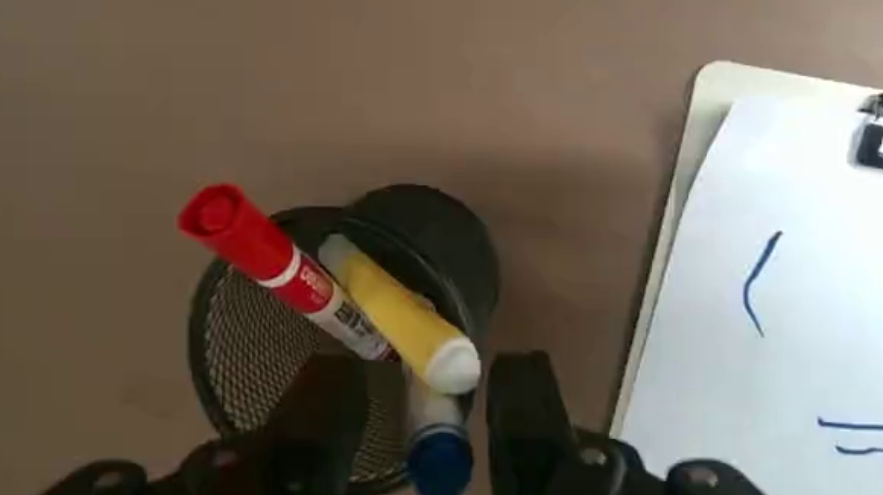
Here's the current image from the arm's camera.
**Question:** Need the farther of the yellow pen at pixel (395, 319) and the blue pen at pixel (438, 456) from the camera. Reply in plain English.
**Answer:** Depth comparison of the yellow pen at pixel (395, 319) and the blue pen at pixel (438, 456): the farther is the yellow pen.

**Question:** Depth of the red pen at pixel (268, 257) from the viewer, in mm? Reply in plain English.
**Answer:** The camera sees the red pen at pixel (268, 257) at a depth of 155 mm.

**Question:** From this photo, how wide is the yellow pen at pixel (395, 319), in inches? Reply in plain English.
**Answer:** Side to side, the width of the yellow pen at pixel (395, 319) is about 0.6 in.

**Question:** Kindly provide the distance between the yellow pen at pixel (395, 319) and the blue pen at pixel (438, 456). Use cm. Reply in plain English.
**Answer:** The straight-line distance between the yellow pen at pixel (395, 319) and the blue pen at pixel (438, 456) is 4.7 cm.

